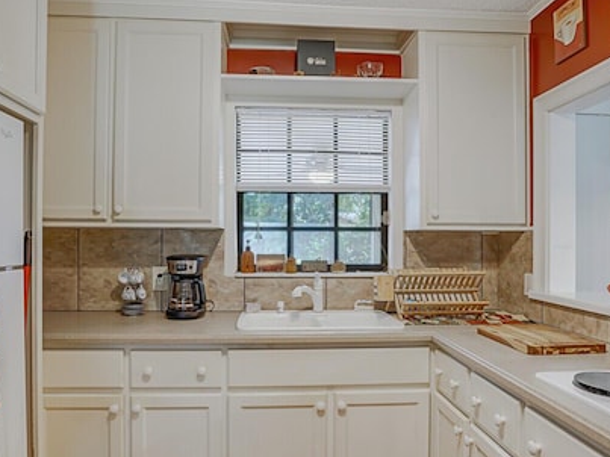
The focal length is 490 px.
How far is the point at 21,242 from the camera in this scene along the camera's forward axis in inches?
64.1

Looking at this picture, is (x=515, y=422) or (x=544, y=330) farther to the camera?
(x=544, y=330)

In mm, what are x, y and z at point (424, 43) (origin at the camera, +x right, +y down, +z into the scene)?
(597, -925, 2471)

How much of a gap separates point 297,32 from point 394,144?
810 millimetres

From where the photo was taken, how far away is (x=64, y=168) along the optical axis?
233cm

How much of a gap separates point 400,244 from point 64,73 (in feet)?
6.27

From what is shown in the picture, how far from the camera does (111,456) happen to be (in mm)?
2062

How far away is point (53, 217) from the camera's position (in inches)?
91.4

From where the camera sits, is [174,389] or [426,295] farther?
[426,295]

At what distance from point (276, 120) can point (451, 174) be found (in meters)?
1.01

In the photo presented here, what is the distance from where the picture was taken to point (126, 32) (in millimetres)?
2349

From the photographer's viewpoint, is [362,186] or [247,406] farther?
[362,186]

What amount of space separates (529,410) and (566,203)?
1345 mm

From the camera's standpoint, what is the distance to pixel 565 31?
7.22ft

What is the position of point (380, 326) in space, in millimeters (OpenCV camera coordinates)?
(372, 480, 2411)

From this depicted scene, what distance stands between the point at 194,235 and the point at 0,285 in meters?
1.26

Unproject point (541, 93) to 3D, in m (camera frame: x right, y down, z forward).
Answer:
(1.17, -0.67, 2.44)

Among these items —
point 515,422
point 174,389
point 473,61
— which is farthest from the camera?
point 473,61

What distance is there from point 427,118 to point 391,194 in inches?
19.9

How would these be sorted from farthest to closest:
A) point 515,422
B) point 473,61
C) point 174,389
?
point 473,61
point 174,389
point 515,422

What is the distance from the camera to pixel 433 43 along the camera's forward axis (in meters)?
2.47

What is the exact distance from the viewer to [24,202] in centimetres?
178

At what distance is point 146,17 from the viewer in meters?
2.35
